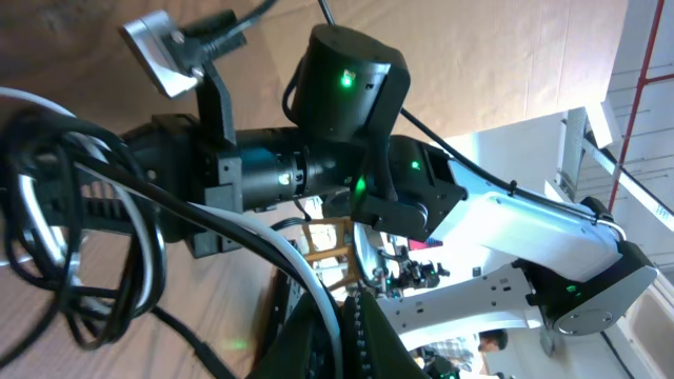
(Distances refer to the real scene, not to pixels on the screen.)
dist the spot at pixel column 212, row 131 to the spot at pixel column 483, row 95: 79 cm
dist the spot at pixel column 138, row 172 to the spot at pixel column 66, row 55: 18 cm
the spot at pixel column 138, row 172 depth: 17 cm
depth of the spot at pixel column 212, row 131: 20 cm
